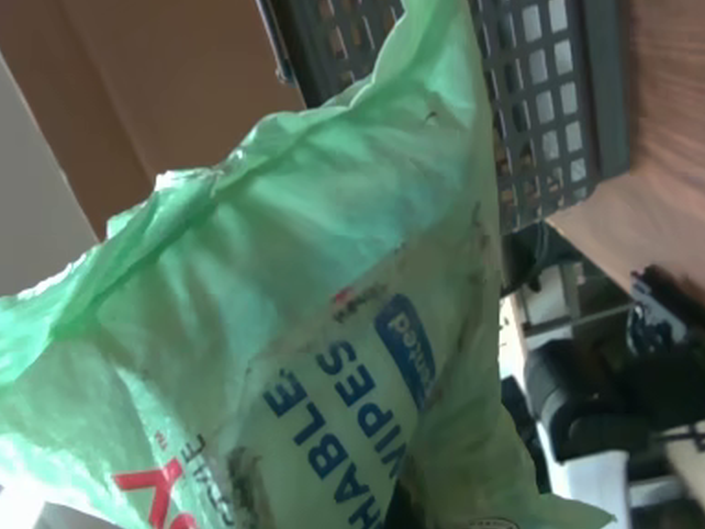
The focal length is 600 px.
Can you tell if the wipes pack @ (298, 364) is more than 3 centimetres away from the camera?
Yes

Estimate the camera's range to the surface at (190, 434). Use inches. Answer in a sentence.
Along the camera's viewing axis, the surface at (190, 434) is 2.6 inches out.

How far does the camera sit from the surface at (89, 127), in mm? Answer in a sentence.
Along the camera's viewing axis, the surface at (89, 127) is 1006 millimetres out.

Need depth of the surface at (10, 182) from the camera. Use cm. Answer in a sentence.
From the lens, the surface at (10, 182) is about 254.7 centimetres away.

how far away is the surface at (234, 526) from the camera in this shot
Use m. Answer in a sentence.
From where the picture was taken, the surface at (234, 526) is about 0.066 metres away.

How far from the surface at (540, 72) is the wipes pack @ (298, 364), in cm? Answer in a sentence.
The 3D distance between the wipes pack @ (298, 364) and the surface at (540, 72) comes to 50.0 centimetres.

